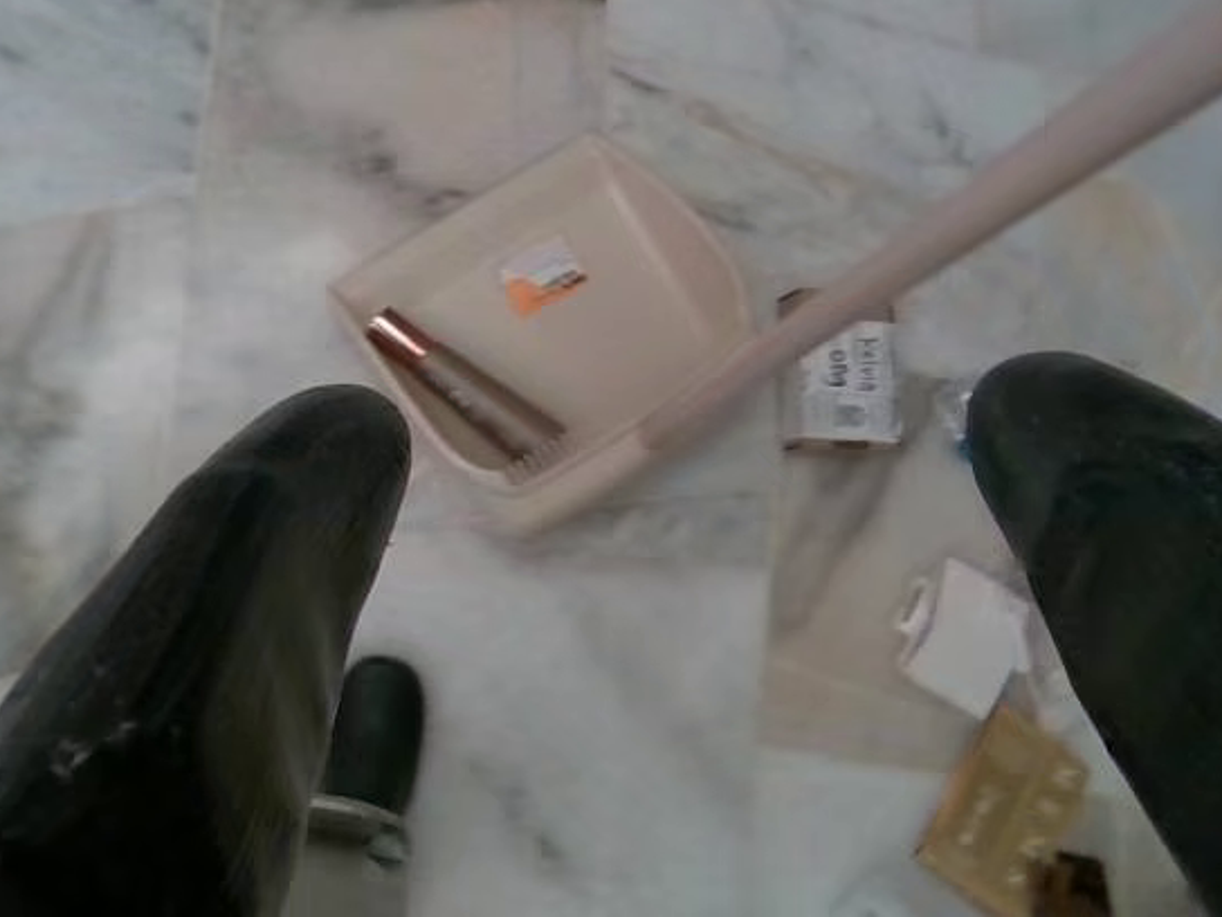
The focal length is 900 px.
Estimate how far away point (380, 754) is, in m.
0.64
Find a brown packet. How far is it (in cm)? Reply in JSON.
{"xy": [1005, 810], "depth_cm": 73.4}
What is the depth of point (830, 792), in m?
0.72
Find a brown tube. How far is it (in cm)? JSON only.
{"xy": [463, 385], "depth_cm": 68.6}
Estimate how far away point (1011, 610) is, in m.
0.77
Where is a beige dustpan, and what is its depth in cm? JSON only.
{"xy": [564, 322], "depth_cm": 73.7}
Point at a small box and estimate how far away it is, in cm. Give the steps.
Pixel: (836, 380)
Edges: (787, 377), (897, 377)
Span in pixels = 897 - 787 = 110 px
Physical span ≈ 9.2 cm
Distance from the camera = focal length × physical span / span in pixels = 900 × 9.2 / 110 = 75.3 cm
